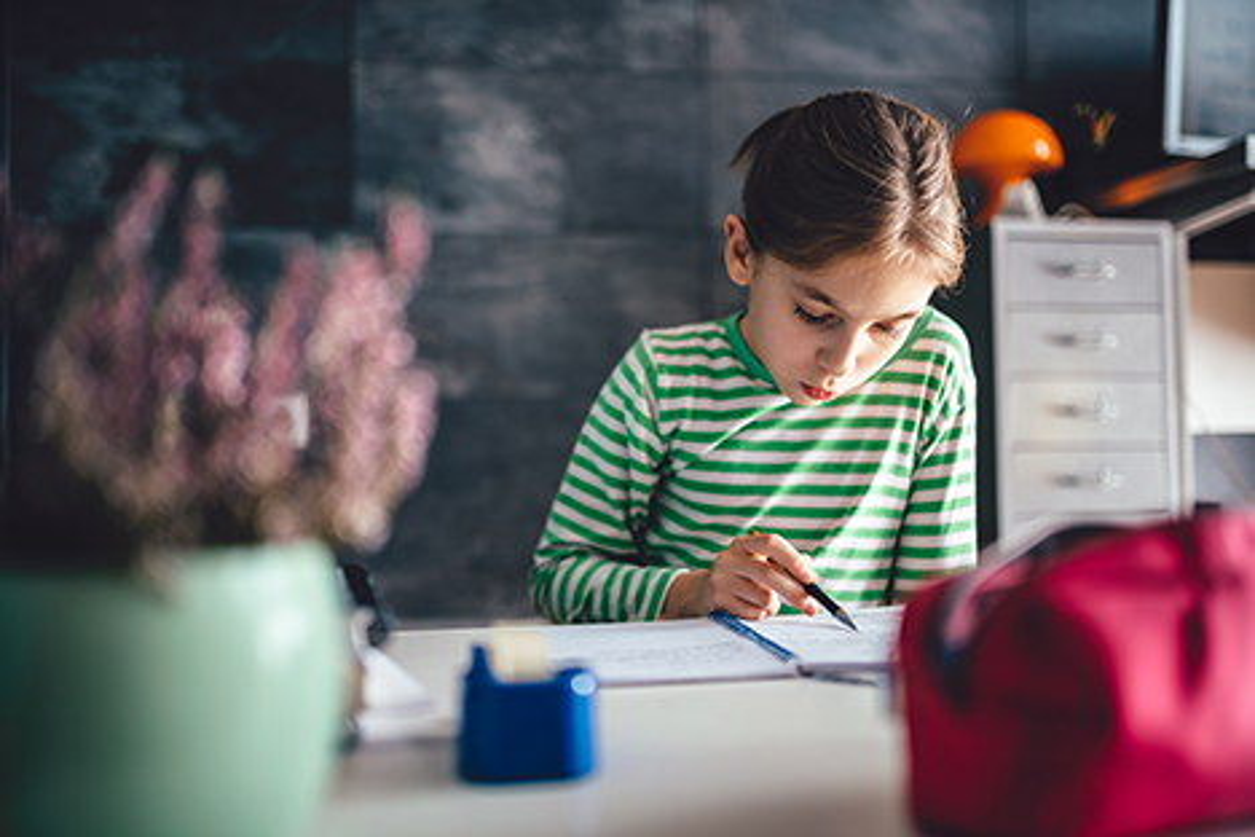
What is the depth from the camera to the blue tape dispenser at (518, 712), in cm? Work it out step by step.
Edge pixels: (462, 713), (593, 713)
Physical size across the line of sight ≈ 5.5 cm
Size in the image = 593 - 462 = 131 px
Focal length ≈ 980 px
Depth = focal length × physical size / size in the image = 980 × 5.5 / 131 = 41.1 cm
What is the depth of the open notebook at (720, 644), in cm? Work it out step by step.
Edge pixels: (548, 660), (896, 637)
Physical size across the line of sight ≈ 23.9 cm
Size in the image = √((896 - 548)² + (660 - 637)²) = 349 px
Depth = focal length × physical size / size in the image = 980 × 23.9 / 349 = 67.1 cm
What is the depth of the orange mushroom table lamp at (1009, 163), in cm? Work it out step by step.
Edge pixels: (987, 111), (987, 224)
Physical size across the line of sight ≈ 24.3 cm
Size in the image = 224 - 111 = 113 px
Depth = focal length × physical size / size in the image = 980 × 24.3 / 113 = 210.7 cm
